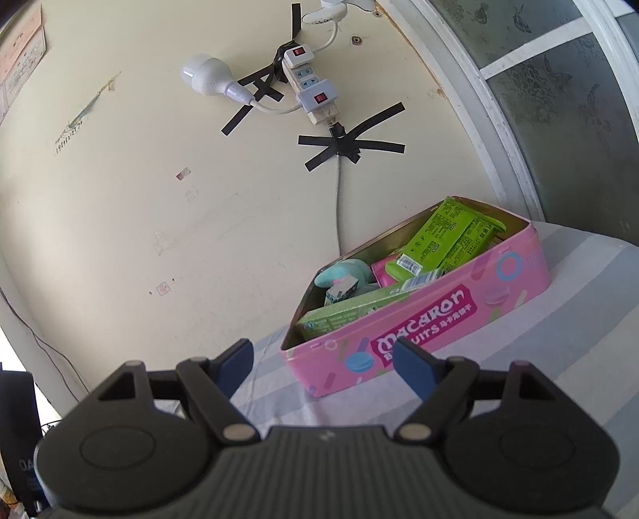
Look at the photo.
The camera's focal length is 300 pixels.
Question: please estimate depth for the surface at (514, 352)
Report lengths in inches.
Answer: 8.1 inches

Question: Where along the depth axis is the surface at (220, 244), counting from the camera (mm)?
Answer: 565 millimetres

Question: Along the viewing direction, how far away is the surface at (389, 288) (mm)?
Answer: 305 millimetres

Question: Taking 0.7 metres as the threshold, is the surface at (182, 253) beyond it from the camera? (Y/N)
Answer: N

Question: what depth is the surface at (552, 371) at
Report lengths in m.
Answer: 0.163 metres

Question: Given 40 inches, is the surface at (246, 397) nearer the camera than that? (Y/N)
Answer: Y

